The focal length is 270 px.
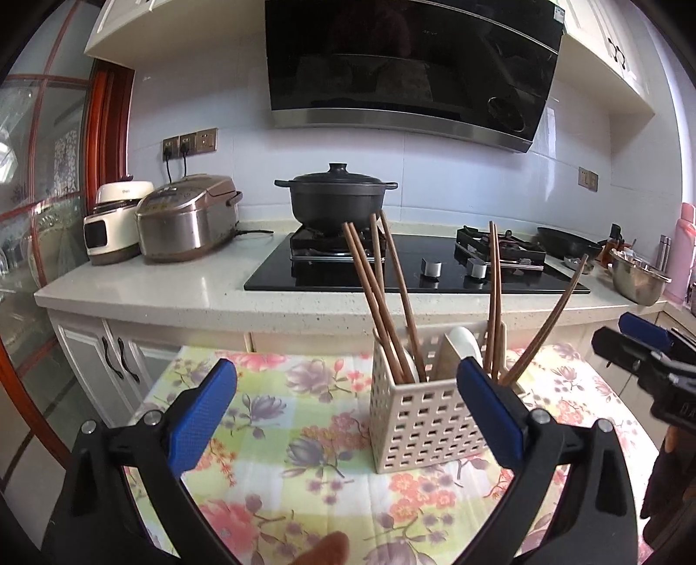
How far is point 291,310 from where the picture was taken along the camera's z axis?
390mm

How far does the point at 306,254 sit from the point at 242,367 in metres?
0.283

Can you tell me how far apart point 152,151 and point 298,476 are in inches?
46.93

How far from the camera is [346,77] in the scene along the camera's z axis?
592mm

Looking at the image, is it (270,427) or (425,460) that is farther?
(270,427)

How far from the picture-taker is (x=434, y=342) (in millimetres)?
261

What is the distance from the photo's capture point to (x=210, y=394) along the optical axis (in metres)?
0.087

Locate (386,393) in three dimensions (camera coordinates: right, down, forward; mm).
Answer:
(32, 88, 207)

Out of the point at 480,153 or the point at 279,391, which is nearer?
the point at 279,391

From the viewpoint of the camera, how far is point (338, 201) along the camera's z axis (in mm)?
539

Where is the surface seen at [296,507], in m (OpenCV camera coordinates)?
(-0.050, 0.221, 0.197)

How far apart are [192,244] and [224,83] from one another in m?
0.654

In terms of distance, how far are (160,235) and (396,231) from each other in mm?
733

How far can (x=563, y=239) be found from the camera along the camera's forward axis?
735 mm

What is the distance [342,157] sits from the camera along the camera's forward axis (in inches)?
33.11

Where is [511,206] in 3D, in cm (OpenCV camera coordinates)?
(66.0, -32.0, 90.0)

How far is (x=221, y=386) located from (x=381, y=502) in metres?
0.225

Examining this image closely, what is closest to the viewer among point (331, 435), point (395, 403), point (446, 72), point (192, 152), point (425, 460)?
point (395, 403)

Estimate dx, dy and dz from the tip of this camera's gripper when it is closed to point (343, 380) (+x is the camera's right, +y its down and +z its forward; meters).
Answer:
(-0.005, 0.107, 0.254)

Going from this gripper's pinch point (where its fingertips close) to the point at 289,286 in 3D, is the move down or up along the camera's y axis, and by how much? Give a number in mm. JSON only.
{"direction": "up", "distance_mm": 34}

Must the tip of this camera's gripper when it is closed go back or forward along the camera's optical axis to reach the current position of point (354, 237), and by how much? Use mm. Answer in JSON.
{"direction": "forward", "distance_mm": 83}

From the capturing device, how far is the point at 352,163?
84.9cm

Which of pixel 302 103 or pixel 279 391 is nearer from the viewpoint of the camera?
pixel 279 391

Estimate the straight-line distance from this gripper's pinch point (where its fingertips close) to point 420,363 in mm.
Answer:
144

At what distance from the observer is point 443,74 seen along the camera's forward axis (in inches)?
22.15

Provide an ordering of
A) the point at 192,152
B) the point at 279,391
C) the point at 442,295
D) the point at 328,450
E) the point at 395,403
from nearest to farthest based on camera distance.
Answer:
the point at 395,403
the point at 328,450
the point at 279,391
the point at 442,295
the point at 192,152

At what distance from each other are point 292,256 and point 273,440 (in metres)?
0.396
